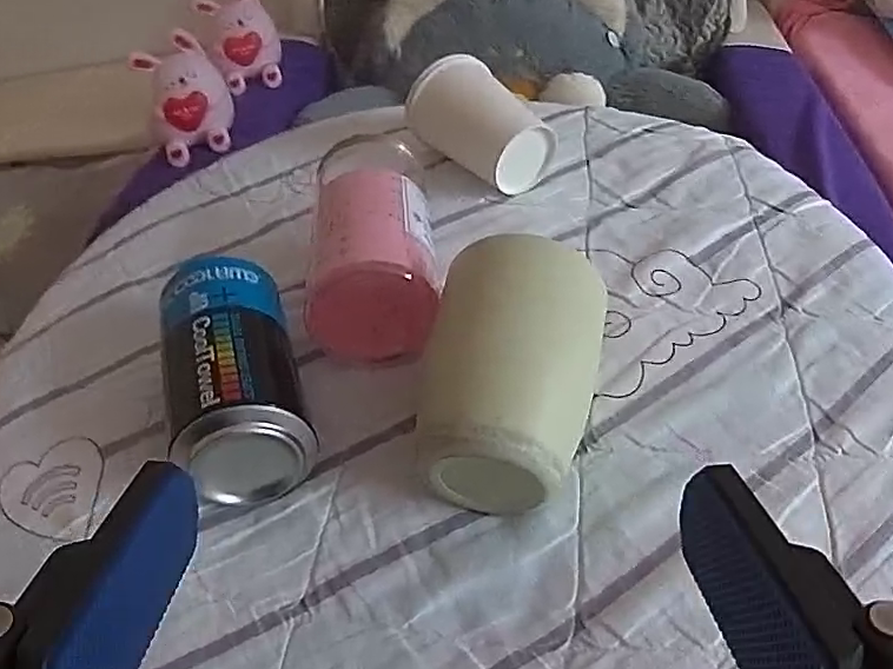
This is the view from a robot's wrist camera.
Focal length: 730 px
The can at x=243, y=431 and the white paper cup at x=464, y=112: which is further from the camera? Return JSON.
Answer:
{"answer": "white paper cup"}
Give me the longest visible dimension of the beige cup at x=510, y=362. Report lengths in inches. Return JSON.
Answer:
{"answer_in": 5}
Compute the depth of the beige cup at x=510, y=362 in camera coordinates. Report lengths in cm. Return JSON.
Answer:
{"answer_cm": 28}
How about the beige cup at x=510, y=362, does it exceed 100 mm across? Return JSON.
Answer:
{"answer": false}
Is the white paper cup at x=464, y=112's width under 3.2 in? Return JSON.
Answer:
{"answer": true}
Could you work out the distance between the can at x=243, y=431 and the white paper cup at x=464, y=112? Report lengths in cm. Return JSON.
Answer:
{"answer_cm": 28}
